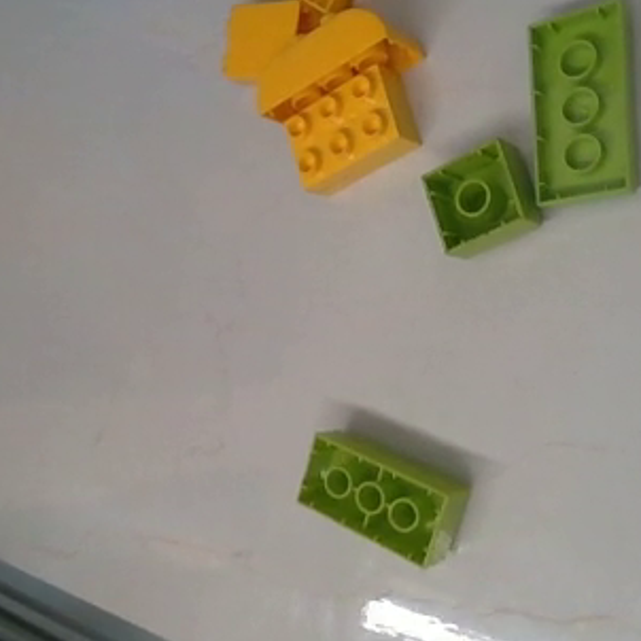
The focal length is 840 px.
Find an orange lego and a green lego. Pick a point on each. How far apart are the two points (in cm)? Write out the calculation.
Orange lego: pixel (357, 126), depth ≈ 32.7 cm
Green lego: pixel (372, 491), depth ≈ 34.1 cm
Gap across the image ≈ 14.5 cm
Depth gap = 34.1 - 32.7 = 1.4 cm
Total distance = √(gap across the image² + depth gap²) = √(14.5² + 1.4²) = 14.6 cm
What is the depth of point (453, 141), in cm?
32.4
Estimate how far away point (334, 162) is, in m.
0.34
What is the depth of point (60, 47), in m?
0.46
